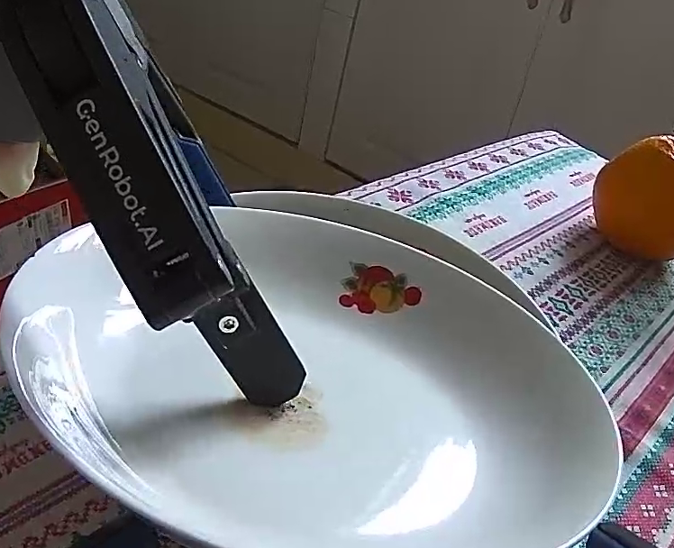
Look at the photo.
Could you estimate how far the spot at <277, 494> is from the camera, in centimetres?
The camera is 14.8 cm from the spot at <277, 494>.
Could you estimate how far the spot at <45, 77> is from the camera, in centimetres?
12.3 cm or so.
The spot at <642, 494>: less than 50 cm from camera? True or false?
true
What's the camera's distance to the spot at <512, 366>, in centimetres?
Looks like 18.9 cm.
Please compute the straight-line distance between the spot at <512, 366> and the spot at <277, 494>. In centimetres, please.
They're about 8.1 cm apart.
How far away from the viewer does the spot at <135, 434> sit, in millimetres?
It's about 151 mm away.
